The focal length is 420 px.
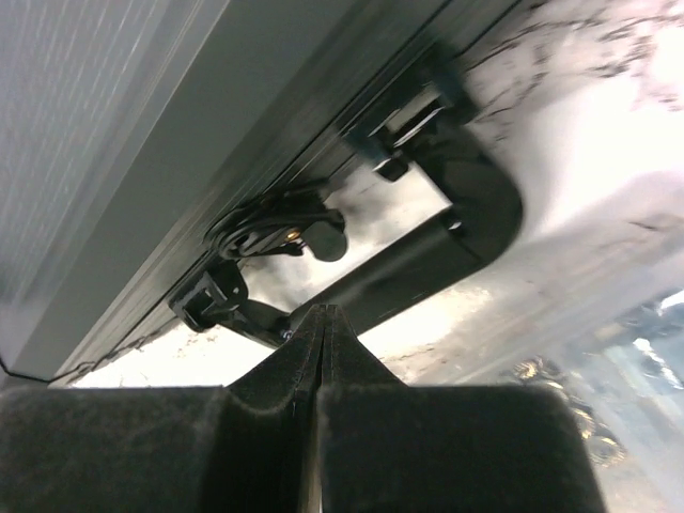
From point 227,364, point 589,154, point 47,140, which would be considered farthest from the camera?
point 227,364

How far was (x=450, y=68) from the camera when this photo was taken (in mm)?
102

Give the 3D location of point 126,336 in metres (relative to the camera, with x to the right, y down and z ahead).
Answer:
(-0.101, 0.036, 0.192)

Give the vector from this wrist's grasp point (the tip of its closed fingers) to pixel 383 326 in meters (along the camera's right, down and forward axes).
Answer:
(0.023, 0.011, 0.042)

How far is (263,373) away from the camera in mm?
86

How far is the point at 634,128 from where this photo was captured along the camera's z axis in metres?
0.123

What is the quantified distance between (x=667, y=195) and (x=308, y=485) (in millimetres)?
130

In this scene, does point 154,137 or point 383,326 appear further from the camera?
point 383,326

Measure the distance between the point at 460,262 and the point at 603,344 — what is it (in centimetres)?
5.6

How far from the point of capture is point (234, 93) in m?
0.079

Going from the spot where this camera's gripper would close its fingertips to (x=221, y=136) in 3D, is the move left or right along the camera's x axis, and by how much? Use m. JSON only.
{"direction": "left", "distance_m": 0.020}

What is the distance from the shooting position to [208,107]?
0.081 meters

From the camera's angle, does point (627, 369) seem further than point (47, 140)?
Yes

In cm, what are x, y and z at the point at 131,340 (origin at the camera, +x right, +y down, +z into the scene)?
(-10.8, 4.1, 21.1)

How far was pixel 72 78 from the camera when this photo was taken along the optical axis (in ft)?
0.297

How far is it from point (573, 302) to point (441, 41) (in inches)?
3.90

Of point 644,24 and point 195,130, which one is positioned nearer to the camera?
point 195,130

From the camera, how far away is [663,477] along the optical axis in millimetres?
143

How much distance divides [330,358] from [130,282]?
0.075 meters

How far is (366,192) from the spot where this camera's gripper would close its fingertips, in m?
0.055

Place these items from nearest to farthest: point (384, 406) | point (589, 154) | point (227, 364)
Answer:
point (384, 406)
point (589, 154)
point (227, 364)

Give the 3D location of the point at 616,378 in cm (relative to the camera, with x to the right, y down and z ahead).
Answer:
(9.3, 4.1, 14.2)

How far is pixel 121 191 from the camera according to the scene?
0.098 metres

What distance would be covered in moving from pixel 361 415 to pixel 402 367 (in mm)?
166

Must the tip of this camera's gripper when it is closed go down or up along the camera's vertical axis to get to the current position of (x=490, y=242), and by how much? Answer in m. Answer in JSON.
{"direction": "up", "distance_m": 0.025}

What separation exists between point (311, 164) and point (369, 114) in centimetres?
2.5

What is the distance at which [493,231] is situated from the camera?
0.135 m
